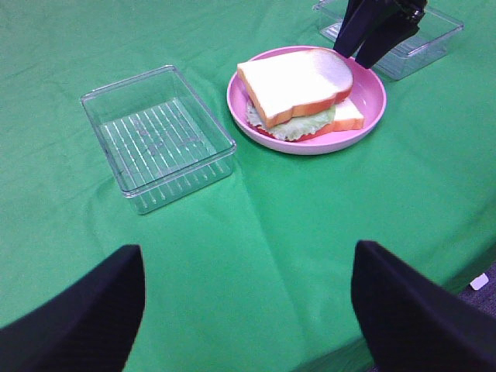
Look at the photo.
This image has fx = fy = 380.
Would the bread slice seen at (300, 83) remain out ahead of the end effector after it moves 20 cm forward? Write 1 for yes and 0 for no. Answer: 1
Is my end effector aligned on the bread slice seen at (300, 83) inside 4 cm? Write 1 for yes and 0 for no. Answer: 0
